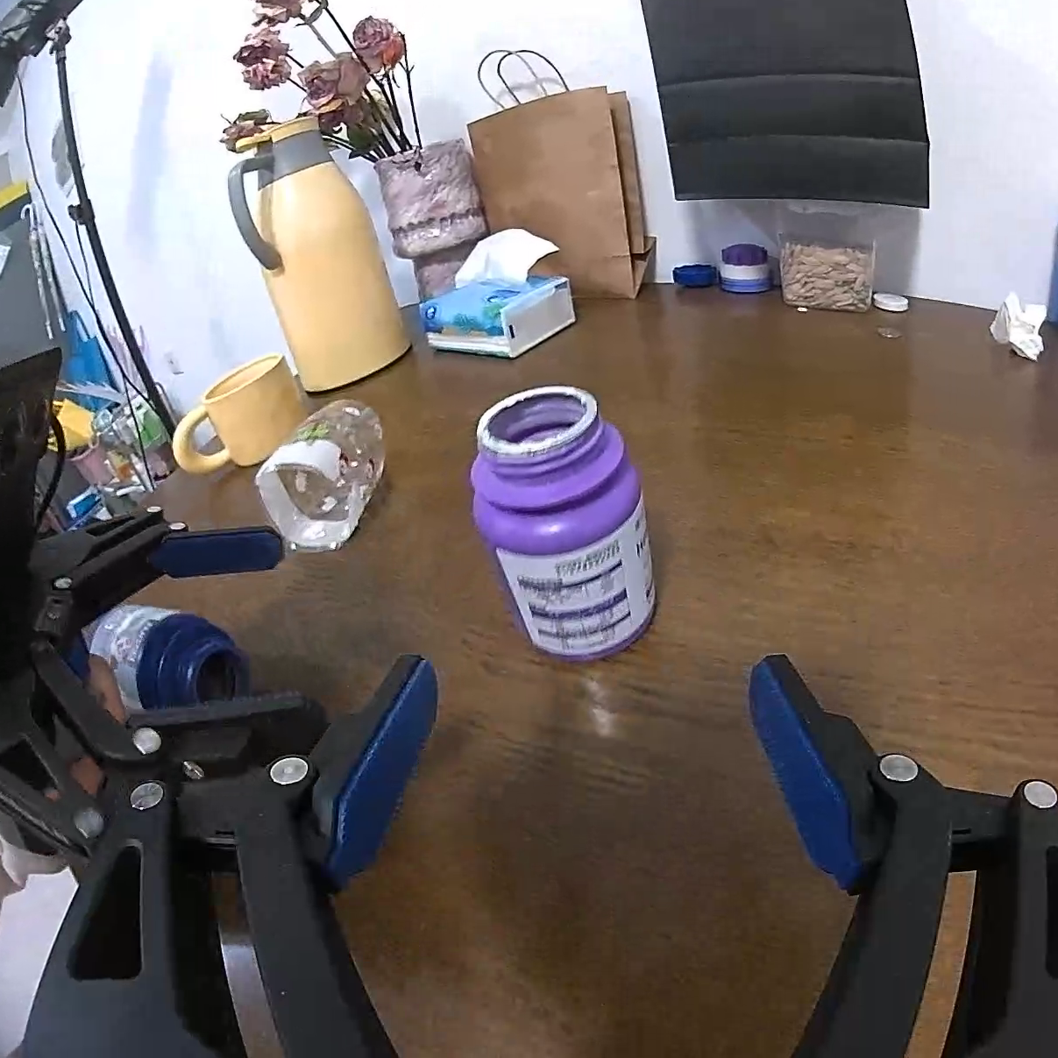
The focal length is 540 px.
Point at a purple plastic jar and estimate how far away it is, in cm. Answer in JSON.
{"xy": [559, 511], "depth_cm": 17.5}
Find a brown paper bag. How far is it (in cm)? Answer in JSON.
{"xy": [555, 163], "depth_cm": 52.7}
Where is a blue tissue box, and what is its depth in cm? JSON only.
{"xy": [486, 317], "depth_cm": 47.2}
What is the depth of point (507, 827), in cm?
16.6
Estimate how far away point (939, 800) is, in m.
0.061
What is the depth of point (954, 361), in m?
0.376
